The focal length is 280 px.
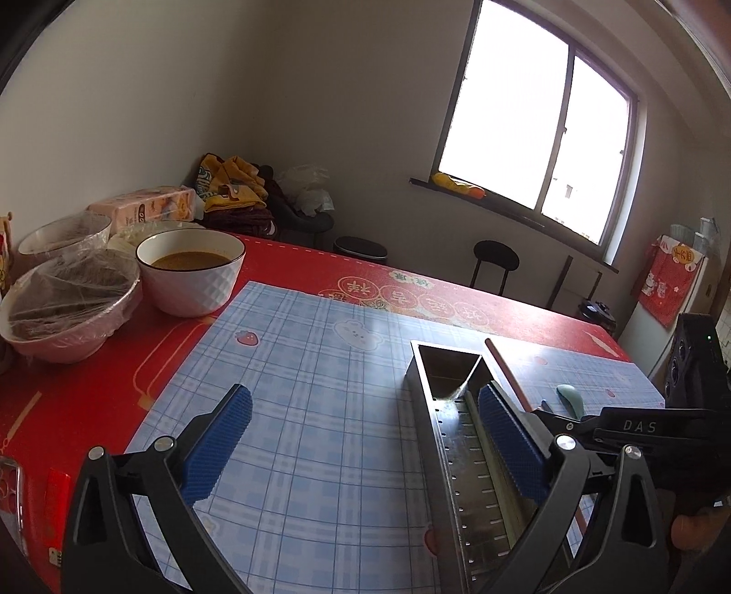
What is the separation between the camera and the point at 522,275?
4.450ft

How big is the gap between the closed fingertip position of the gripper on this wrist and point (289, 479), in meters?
0.112

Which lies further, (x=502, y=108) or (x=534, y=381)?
(x=502, y=108)

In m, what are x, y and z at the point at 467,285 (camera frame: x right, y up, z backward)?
(0.535, 0.096, -1.377)

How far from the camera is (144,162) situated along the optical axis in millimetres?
479

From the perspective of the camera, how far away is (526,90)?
1009 mm

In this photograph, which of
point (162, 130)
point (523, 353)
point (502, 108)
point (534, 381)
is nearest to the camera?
point (534, 381)

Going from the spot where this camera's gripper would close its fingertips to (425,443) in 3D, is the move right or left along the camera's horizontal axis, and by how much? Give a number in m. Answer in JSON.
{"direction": "right", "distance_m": 0.052}

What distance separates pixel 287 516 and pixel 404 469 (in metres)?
0.100

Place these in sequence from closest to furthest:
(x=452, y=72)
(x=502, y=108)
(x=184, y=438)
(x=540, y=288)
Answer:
(x=184, y=438), (x=452, y=72), (x=502, y=108), (x=540, y=288)

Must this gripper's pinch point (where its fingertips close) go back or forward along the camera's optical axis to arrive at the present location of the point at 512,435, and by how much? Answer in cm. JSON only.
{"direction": "back", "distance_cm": 5.3}

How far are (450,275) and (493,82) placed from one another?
1102 millimetres

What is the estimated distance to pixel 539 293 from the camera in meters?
1.405

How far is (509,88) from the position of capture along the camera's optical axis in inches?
40.12

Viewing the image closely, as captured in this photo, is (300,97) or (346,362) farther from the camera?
(300,97)

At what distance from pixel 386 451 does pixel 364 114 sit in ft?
4.102

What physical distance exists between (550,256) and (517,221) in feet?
1.023

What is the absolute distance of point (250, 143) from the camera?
1.042m

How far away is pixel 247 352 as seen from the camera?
274 millimetres

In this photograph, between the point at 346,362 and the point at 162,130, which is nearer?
the point at 346,362

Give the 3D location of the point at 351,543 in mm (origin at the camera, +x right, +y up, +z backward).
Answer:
(-8, -156, -135)

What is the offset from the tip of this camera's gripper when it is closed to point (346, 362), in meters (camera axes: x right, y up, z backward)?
(-0.019, -0.029, -0.172)

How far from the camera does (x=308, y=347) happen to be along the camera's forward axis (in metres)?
0.310

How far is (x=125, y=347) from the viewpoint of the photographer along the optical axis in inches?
8.51

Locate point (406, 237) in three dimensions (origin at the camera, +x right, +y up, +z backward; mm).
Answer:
(200, 309, -1272)

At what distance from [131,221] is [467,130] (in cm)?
143.6

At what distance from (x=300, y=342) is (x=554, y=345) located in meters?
0.485
